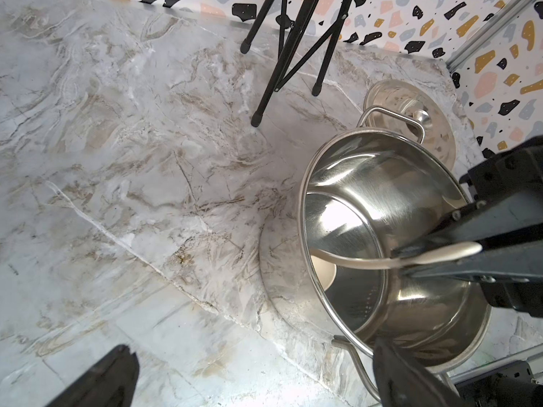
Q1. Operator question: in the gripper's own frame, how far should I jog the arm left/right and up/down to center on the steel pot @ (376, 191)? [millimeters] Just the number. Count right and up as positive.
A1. 210, -64

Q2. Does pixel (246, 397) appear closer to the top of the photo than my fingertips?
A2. no

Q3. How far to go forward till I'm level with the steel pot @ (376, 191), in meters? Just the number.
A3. 0.332

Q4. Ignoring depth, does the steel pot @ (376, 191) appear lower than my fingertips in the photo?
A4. no

